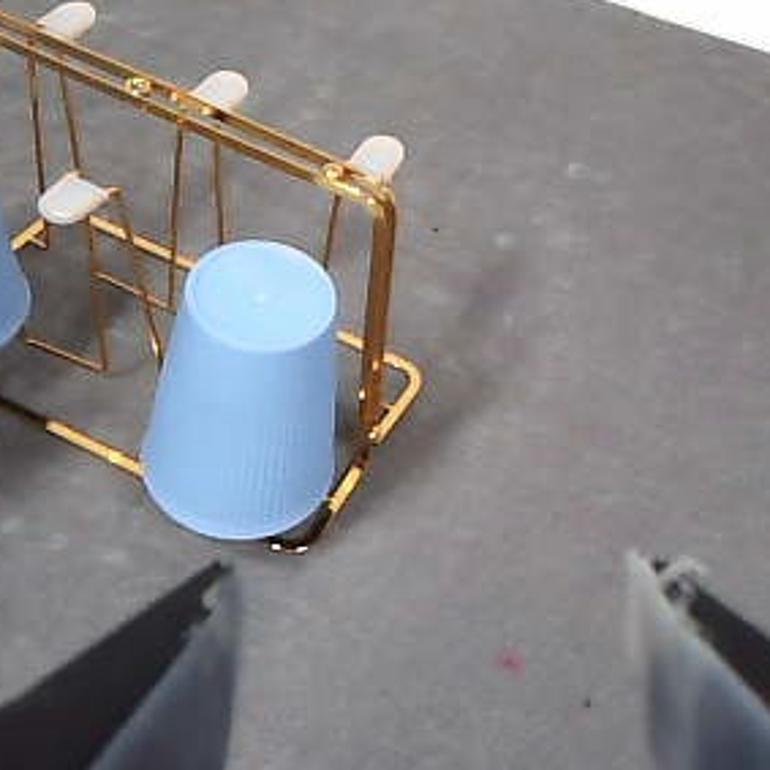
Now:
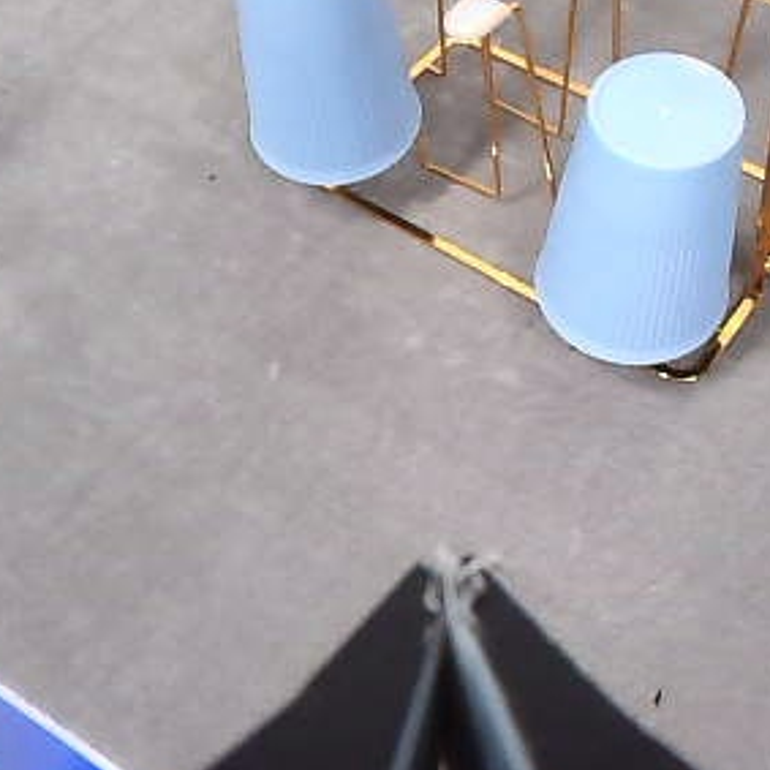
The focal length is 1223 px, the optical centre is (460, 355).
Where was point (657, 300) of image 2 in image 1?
[262, 475]
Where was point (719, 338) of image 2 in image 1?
[329, 506]
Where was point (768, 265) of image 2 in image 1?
[373, 434]
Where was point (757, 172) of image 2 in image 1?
[359, 346]
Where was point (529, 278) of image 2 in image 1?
[136, 455]
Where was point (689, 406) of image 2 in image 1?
[301, 576]
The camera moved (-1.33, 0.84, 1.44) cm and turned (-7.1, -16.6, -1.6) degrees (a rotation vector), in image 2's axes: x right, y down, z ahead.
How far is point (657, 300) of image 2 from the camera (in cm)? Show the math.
In image 1: (262, 475)
Lens distortion: small
With the camera's turn undone = (262, 475) rotated by (7.1, 16.6, 1.6) degrees = (618, 321)
Shift in x = 618 − 657 = -39 px
Pixels from centre = 618 − 460 = 158 px
Depth = (focal length × move right − pixels from centre × move ahead) / shift = (1223 × (-1.33) − 158 × 1.44) / (-39) = (-1626.59 − 227.52) / (-39) = -1854.11 / (-39) = 47.5 cm
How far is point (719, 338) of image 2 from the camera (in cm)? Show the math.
In image 1: (329, 506)
Lens distortion: small
With the camera's turn undone = (329, 506) rotated by (7.1, 16.6, 1.6) degrees = (684, 355)
Shift in x = 684 − 719 = -35 px
Pixels from centre = 684 − 460 = 224 px
Depth = (focal length × move right − pixels from centre × move ahead) / shift = (1223 × (-1.33) − 224 × 1.44) / (-35) = (-1626.59 − 322.56) / (-35) = -1949.15 / (-35) = 55.7 cm
